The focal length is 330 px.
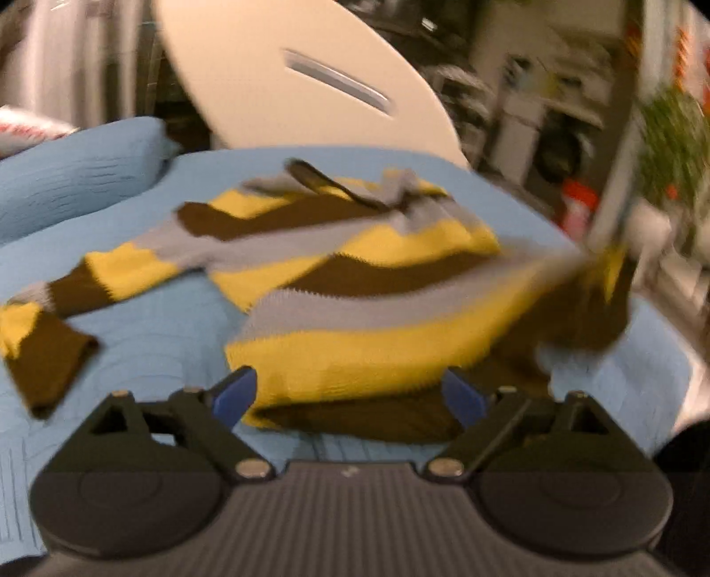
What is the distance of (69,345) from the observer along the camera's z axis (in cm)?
22.2

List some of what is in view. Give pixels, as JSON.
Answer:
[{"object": "sweater", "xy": [355, 284]}]

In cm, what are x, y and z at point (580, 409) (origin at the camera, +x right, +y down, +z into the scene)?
(6.7, 3.1, 7.9)

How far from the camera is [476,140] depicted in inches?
116.49

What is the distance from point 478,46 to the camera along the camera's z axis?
2754mm

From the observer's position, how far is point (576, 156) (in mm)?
2289

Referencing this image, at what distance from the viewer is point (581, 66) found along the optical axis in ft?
7.002

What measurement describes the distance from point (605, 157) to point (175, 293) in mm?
3050

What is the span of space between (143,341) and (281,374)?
13.8 cm

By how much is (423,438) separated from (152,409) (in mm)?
184

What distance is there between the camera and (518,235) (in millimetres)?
570

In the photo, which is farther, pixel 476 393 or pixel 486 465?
pixel 476 393

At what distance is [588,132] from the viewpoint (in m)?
2.129

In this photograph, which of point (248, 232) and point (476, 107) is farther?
point (476, 107)

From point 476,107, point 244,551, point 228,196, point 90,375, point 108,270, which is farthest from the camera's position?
point 476,107

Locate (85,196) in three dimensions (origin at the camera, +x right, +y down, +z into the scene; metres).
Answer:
(-0.479, -0.191, 0.430)

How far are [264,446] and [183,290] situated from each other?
0.620ft

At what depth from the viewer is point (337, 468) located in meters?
0.063
